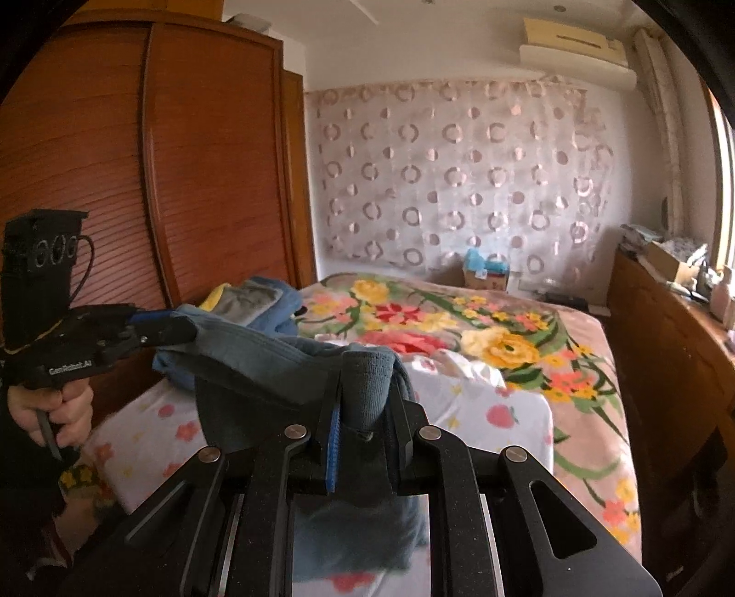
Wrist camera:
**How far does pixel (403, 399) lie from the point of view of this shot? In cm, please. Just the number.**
10.2

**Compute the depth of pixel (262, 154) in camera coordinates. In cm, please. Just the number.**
111.9

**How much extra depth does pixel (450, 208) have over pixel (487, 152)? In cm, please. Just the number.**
29.7

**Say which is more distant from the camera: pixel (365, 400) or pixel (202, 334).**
pixel (202, 334)

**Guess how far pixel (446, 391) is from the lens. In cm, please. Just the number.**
43.2

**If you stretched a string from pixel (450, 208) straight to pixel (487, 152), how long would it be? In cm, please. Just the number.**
49.4

